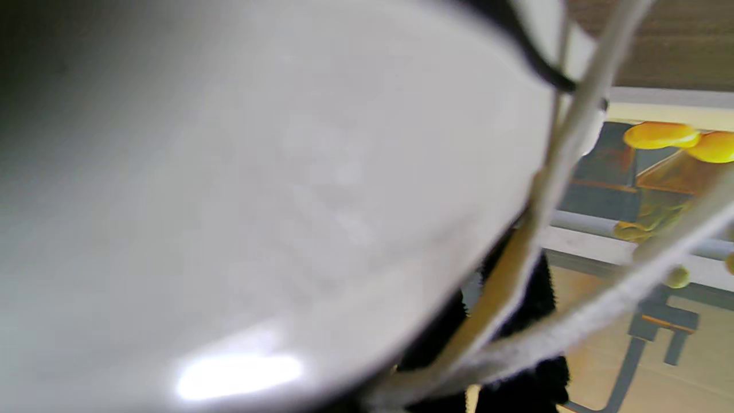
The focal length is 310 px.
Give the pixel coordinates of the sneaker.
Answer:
(258, 189)

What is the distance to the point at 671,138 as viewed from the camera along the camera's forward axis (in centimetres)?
28.3
